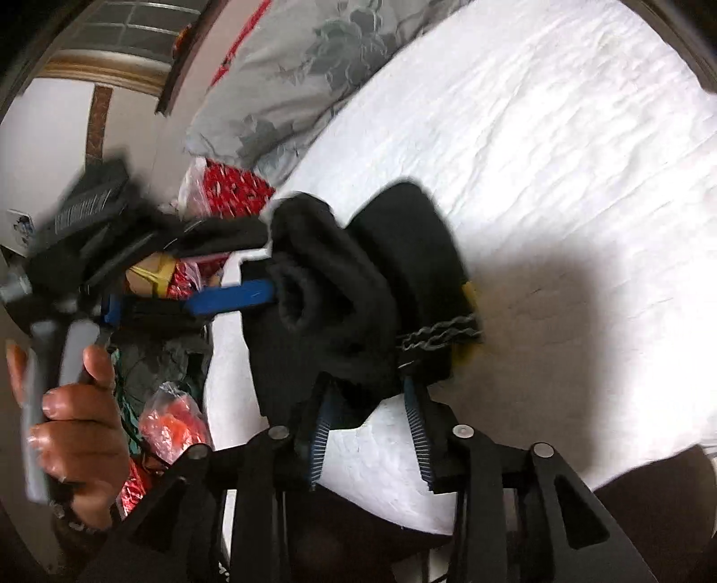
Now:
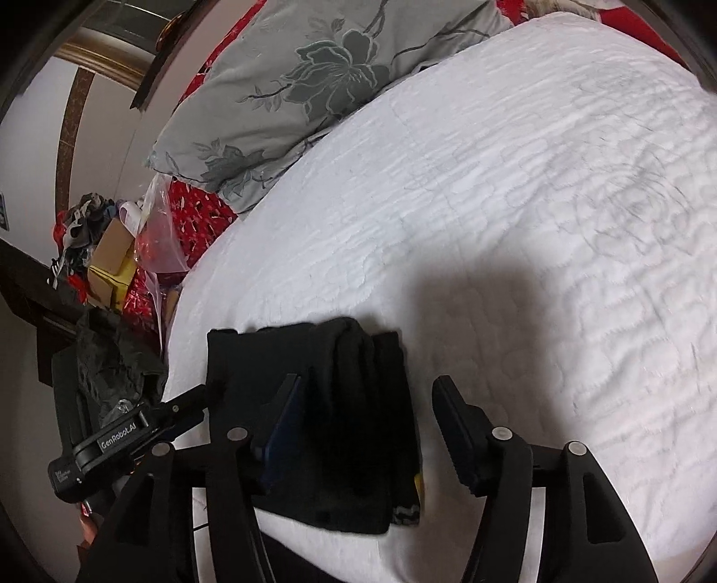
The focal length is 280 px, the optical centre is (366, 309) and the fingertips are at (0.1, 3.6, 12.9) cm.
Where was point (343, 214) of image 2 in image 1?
[377, 136]
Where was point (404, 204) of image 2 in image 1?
[428, 110]
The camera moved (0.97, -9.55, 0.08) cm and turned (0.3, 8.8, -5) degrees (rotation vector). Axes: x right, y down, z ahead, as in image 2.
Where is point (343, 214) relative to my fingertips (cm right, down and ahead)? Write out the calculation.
Same point in image 1: (377, 136)
Lens distortion: too large to triangulate
Depth ≈ 26.6 cm
Right of the camera ≈ -2.2 cm
Down from the camera ≈ -9.4 cm
Offset = (right, down, depth) - fingertips = (-2.2, -9.4, 26.6) - (0.1, 3.6, 12.9) = (-2.3, -13.0, 13.7) cm
Would closing now pinch that exact spot? no
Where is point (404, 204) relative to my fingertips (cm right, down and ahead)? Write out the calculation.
Same point in image 1: (428, 110)
Lens distortion: too large to triangulate
Depth ≈ 21.9 cm
Right of the camera ≈ 3.2 cm
Down from the camera ≈ -8.7 cm
Offset = (right, down, depth) - fingertips = (3.2, -8.7, 21.9) - (0.1, 3.6, 12.9) = (3.1, -12.3, 9.0) cm
Would closing now pinch that exact spot? no
